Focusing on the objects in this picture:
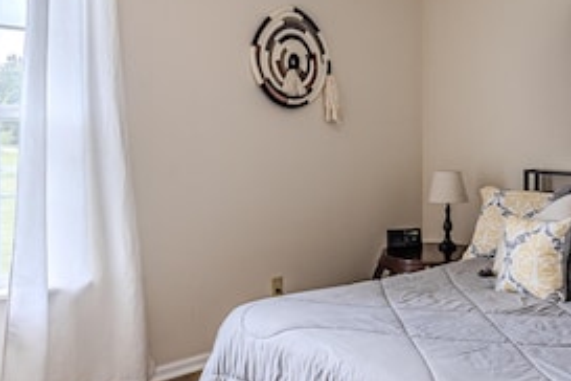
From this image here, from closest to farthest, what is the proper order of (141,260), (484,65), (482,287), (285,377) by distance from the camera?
(285,377), (482,287), (141,260), (484,65)

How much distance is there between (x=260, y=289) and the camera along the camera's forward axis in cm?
371

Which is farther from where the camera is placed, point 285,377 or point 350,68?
point 350,68

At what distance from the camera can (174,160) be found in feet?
11.0

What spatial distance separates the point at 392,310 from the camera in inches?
94.9

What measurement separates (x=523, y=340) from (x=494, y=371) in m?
0.30

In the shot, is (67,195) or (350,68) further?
(350,68)

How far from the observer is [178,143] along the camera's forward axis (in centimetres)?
335

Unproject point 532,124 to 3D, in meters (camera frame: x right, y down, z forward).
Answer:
(1.44, -0.38, 3.67)

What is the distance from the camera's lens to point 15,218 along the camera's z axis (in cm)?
282

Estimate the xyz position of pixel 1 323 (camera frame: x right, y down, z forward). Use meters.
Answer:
(-1.16, 0.54, 2.96)

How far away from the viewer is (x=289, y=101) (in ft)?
12.1

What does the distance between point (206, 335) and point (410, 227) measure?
5.14ft

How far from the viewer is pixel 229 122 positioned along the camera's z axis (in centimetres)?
350

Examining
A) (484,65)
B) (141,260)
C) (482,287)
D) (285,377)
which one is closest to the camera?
(285,377)

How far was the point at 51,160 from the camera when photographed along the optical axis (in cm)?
293

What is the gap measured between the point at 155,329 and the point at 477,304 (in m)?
1.64

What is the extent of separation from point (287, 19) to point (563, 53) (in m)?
1.55

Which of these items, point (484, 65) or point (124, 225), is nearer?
point (124, 225)

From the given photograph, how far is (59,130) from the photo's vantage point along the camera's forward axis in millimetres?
2935

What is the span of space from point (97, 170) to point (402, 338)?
63.3 inches

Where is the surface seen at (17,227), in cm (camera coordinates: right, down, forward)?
(-105, 14, 282)

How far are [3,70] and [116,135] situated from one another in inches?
20.5
